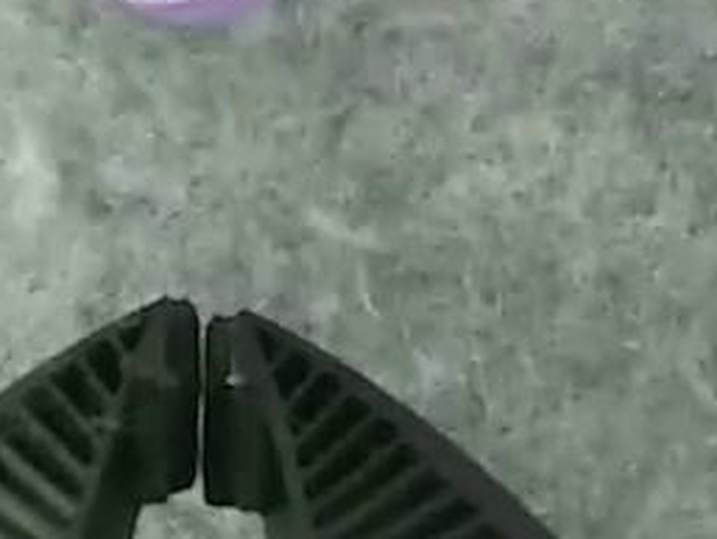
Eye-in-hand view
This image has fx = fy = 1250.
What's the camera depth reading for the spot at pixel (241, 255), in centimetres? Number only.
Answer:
13.7
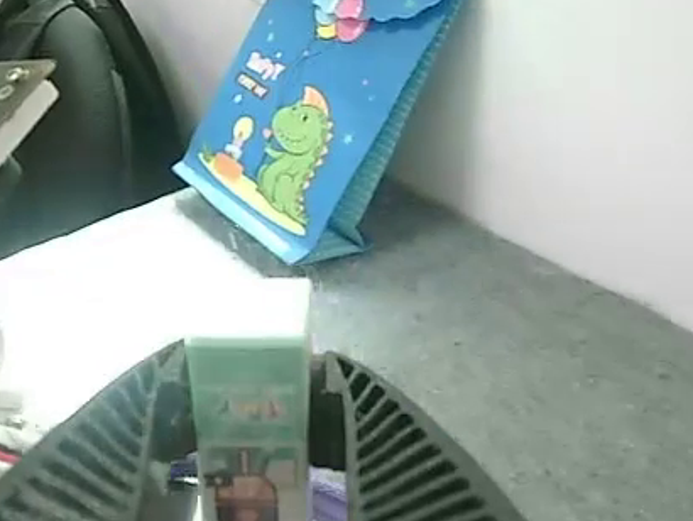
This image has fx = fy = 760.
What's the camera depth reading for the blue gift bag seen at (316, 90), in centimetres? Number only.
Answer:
60.3
